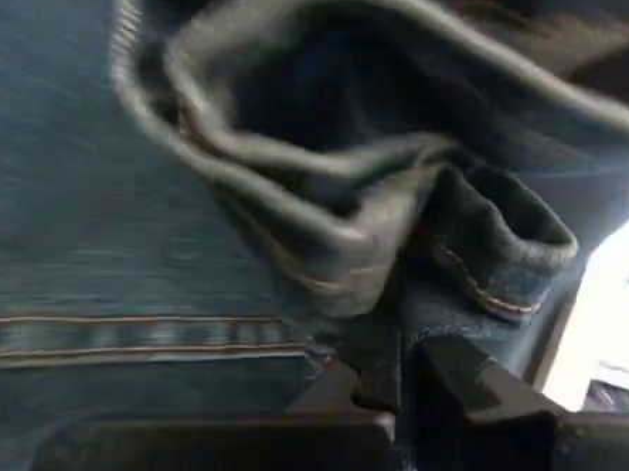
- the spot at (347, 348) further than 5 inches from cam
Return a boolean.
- False
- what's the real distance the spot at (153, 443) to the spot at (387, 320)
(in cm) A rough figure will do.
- Estimated: 6 centimeters.
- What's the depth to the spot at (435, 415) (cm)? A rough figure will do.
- 7 centimeters from the camera.
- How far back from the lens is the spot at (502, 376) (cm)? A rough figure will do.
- Around 7 centimeters.
